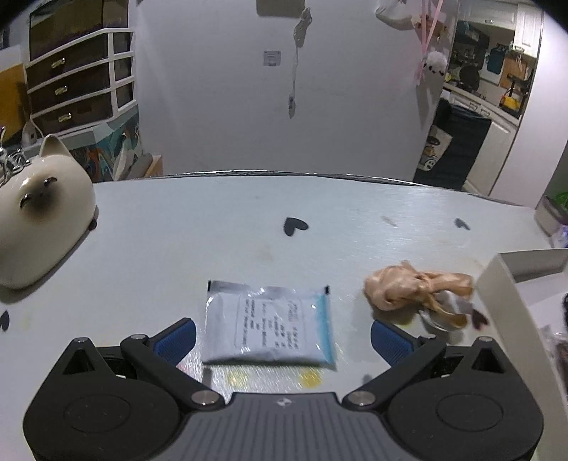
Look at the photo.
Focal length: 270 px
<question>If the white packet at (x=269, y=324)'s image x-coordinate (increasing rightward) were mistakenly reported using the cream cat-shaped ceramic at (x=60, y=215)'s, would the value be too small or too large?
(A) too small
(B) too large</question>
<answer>A</answer>
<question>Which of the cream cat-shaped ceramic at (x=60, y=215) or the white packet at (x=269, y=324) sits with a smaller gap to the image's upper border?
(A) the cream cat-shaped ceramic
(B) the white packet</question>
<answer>A</answer>
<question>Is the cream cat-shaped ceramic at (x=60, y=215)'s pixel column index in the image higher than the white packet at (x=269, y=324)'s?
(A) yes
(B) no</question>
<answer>B</answer>
